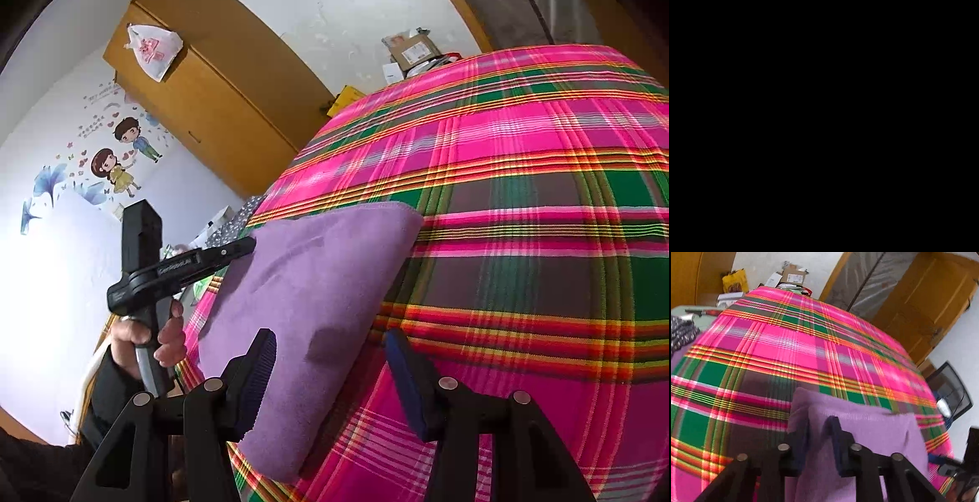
In camera coordinates, the purple cloth at [866, 429] has a depth of 5.1in.
Comparing the point at [818, 407] with the point at [774, 275], the object at greater depth is the point at [774, 275].
The estimated depth of the point at [879, 433] from the camera is 5.3in.
Seen from the camera, the point at [787, 444] lies at a depth of 3.0in.
From the viewpoint, the point at [865, 355] is farther than the point at [706, 378] by approximately 8.4in.
